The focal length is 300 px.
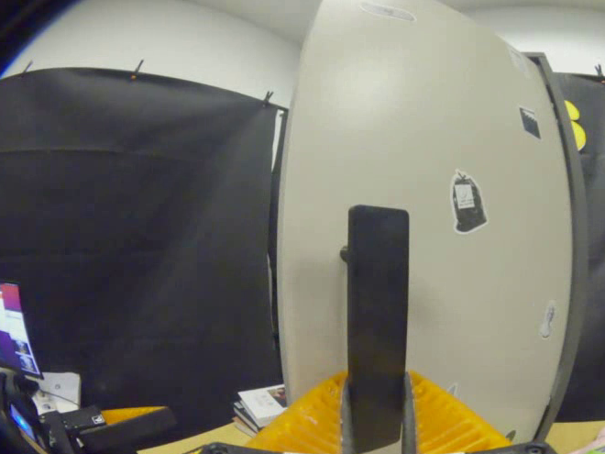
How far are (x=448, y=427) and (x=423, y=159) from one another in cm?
16.3

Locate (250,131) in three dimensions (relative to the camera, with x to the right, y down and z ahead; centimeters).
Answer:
(-13.2, -25.4, 66.1)

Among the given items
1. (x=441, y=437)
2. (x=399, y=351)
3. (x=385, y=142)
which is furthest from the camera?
(x=385, y=142)

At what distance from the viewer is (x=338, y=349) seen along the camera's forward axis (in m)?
0.13

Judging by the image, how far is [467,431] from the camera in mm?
62

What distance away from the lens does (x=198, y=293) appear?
61.0 centimetres

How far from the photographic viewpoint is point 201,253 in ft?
2.04

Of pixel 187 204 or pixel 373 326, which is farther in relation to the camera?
pixel 187 204

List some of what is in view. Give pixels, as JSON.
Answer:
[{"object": "monitor", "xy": [2, 328]}]

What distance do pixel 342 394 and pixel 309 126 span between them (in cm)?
14.9

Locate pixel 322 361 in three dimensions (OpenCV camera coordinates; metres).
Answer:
(0.007, 0.075, 0.131)

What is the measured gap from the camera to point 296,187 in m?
0.14

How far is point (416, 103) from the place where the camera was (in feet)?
0.56

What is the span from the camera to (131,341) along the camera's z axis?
1.585 ft

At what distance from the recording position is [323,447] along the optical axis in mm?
68

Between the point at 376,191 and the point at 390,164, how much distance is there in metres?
0.02

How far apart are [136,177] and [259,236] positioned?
32.4 centimetres

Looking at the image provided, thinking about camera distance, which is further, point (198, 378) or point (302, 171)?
point (198, 378)
